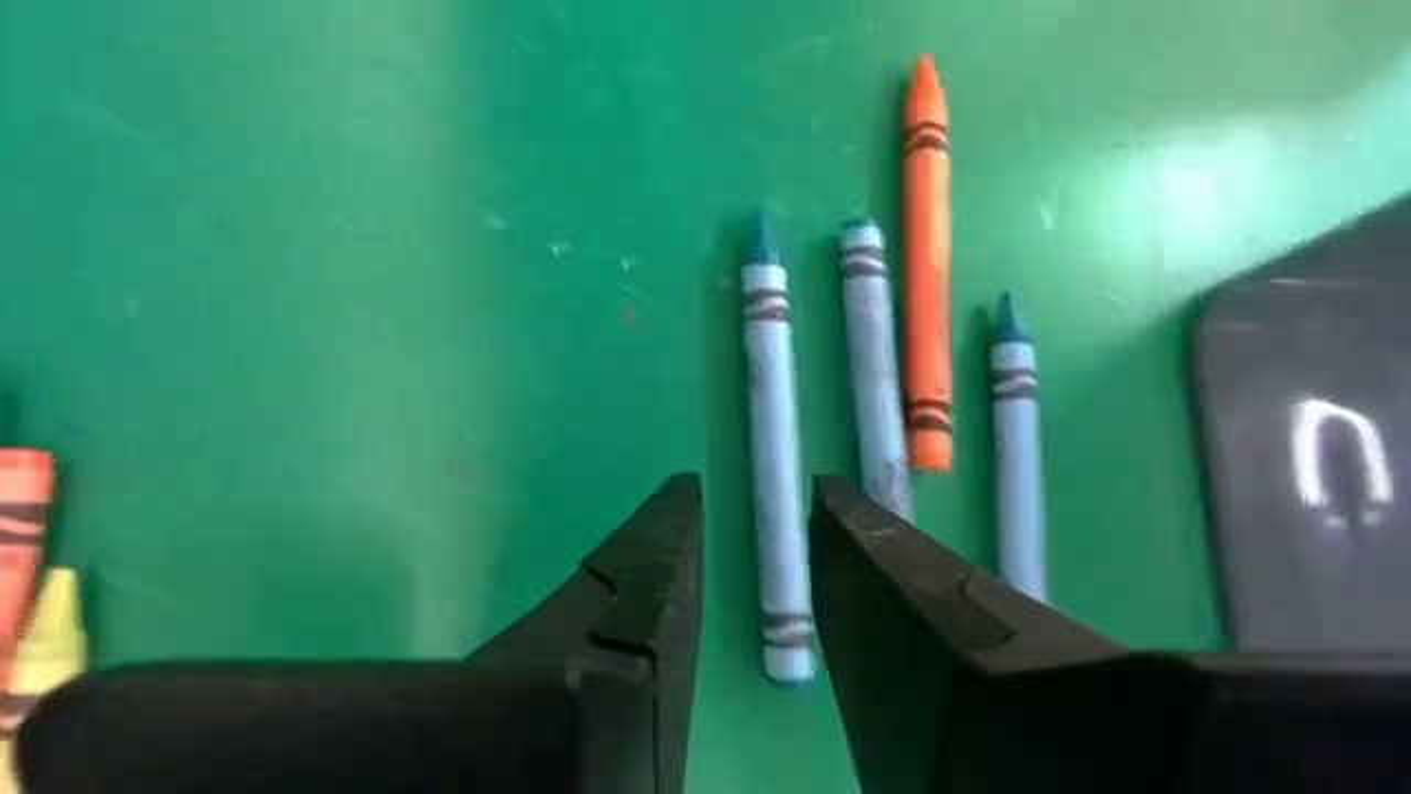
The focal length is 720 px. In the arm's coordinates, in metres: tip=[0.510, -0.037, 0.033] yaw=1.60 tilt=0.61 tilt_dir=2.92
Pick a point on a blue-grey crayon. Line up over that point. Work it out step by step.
Blue-grey crayon: at (781, 541)
Spot straight below the gripper: (729, 521)
Offset right in the image: about 0.009 m
Offset up in the image: about -0.003 m
Image right, in the arm's axes = (cos(yaw), sin(yaw)) = (cos(1.60), sin(1.60)) = (-0.029, 1.000)
Image up, in the arm's axes = (-sin(yaw), cos(yaw)) = (-1.000, -0.029)
Move = offset right * image right + offset up * image up = 0.009 * (-0.029, 1.000) + (-0.003) * (-1.000, -0.029) = (0.003, 0.009) m
Goal = tip + move = (0.510, -0.037) + (0.003, 0.009) = (0.513, -0.028) m
Distance to move = sqrt(0.003^2 + 0.009^2) = 0.009 m
Lined up before the move (within 0.02 m)? 0.009 < 0.02, so yes
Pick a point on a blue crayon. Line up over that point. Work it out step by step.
Blue crayon: at (860, 239)
Spot straight below the gripper: (729, 521)
Offset right in the image: about 0.026 m
Offset up in the image: about 0.057 m
Image right, in the arm's axes = (cos(yaw), sin(yaw)) = (cos(1.60), sin(1.60)) = (-0.029, 1.000)
Image up, in the arm's axes = (-sin(yaw), cos(yaw)) = (-1.000, -0.029)
Move = offset right * image right + offset up * image up = 0.026 * (-0.029, 1.000) + 0.057 * (-1.000, -0.029) = (-0.058, 0.024) m
Goal = tip + move = (0.510, -0.037) + (-0.058, 0.024) = (0.452, -0.013) m
Distance to move = sqrt((-0.058)^2 + 0.024^2) = 0.063 m
Lined up before the move (within 0.02 m)? 0.063 >= 0.02, so no
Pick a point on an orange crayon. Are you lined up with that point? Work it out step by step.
Orange crayon: at (929, 117)
Spot straight below the gripper: (729, 521)
Offset right in the image: about 0.043 m
Offset up in the image: about 0.086 m
Image right, in the arm's axes = (cos(yaw), sin(yaw)) = (cos(1.60), sin(1.60)) = (-0.029, 1.000)
Image up, in the arm's axes = (-sin(yaw), cos(yaw)) = (-1.000, -0.029)
Move = offset right * image right + offset up * image up = 0.043 * (-0.029, 1.000) + 0.086 * (-1.000, -0.029) = (-0.087, 0.041) m
Goal = tip + move = (0.510, -0.037) + (-0.087, 0.041) = (0.423, 0.004) m
Distance to move = sqrt((-0.087)^2 + 0.041^2) = 0.096 m
Lined up (within 0.02 m)? 0.096 >= 0.02, so no
